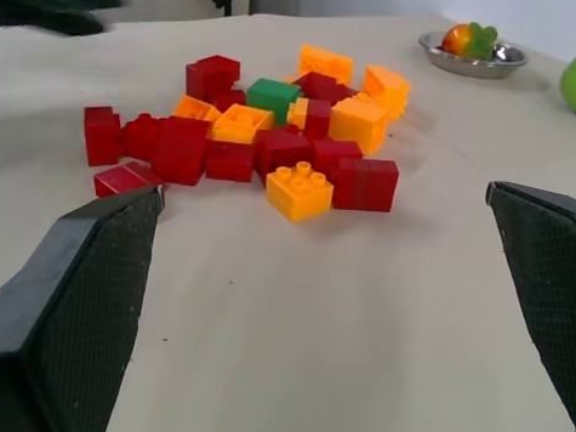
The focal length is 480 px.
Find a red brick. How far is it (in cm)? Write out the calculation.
Pixel: (364, 185)
Endpoints: (332, 183), (395, 186)
Apparent size = √((395 - 332)² + (186 - 183)²) = 63 px
Real size ≈ 4.1 cm
Depth = focal length × real size / apparent size = 480 × 4.1 / 63 = 31.2 cm
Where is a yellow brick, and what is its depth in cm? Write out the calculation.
Pixel: (297, 192)
Endpoints: (270, 202), (326, 181)
Apparent size = √((326 - 270)² + (202 - 181)²) = 60 px
Real size ≈ 3.9 cm
Depth = focal length × real size / apparent size = 480 × 3.9 / 60 = 31.2 cm
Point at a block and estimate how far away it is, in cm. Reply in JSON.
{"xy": [273, 98], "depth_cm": 39.4}
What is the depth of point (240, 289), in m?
0.246
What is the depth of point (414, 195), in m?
0.343
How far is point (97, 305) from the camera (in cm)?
7.0
